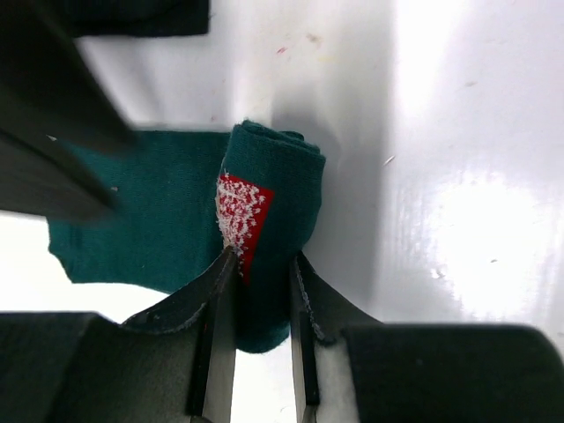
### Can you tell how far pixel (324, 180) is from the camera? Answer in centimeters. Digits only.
14.8

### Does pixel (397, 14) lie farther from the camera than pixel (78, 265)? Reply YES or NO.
NO

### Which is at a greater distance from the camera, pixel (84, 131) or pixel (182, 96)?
pixel (182, 96)

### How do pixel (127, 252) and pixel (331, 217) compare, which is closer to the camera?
pixel (331, 217)

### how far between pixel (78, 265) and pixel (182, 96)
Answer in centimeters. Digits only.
10.5

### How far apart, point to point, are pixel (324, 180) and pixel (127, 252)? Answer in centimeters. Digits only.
10.8

